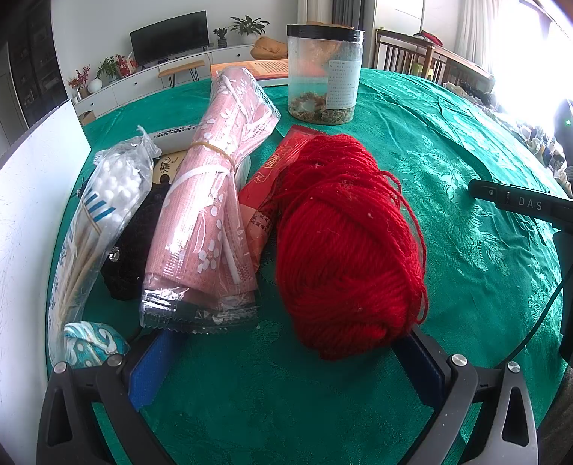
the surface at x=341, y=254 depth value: 73 millimetres.
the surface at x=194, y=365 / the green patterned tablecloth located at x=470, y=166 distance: 321 millimetres.
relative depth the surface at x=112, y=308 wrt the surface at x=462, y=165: -95 millimetres.
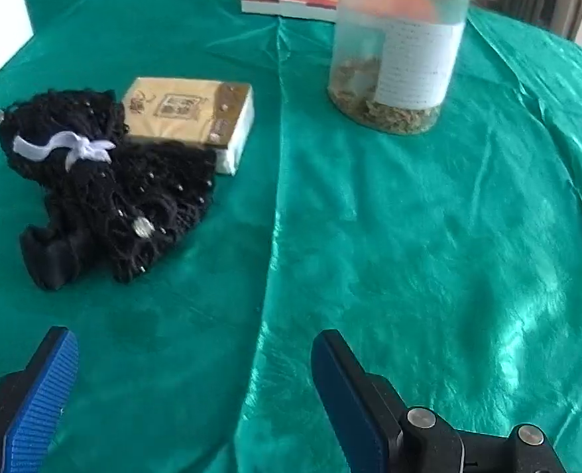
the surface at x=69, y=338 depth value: 98 millimetres.
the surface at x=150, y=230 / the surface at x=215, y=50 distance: 208 millimetres.
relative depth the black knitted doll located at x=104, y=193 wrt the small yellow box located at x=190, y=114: -48 millimetres.
